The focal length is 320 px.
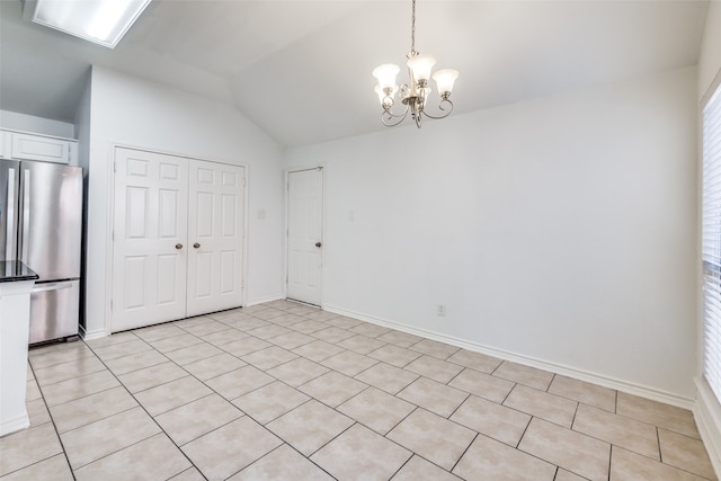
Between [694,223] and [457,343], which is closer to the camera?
[694,223]

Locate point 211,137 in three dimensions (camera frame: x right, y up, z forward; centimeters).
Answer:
(-199, 137, 432)

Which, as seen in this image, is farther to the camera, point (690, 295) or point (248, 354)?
point (248, 354)

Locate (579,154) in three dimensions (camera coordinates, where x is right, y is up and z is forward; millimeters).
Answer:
(1809, 707, 2676)

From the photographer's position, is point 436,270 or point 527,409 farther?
point 436,270

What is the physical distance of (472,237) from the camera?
10.7 ft

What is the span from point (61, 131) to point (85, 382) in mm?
3841

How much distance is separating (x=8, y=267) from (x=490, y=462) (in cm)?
334

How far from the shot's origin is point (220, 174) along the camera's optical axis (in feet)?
14.6

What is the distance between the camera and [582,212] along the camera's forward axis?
2.67 meters

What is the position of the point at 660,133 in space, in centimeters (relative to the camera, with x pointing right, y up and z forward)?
(219, 78, 236)

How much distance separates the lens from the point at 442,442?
1878mm

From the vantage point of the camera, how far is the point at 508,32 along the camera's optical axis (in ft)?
7.98

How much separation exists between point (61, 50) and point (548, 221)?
483 centimetres

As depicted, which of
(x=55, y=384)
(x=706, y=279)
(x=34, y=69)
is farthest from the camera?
(x=34, y=69)

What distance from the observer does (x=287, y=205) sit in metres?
5.20

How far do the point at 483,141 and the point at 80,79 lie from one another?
4368 mm

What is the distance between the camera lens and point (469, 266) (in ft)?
10.8

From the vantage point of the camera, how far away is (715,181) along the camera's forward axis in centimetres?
190

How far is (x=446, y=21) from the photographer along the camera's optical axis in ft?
8.14

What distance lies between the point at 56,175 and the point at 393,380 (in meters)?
3.73

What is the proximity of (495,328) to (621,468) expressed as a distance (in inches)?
58.3

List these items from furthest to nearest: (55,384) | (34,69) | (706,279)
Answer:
(34,69) > (55,384) > (706,279)
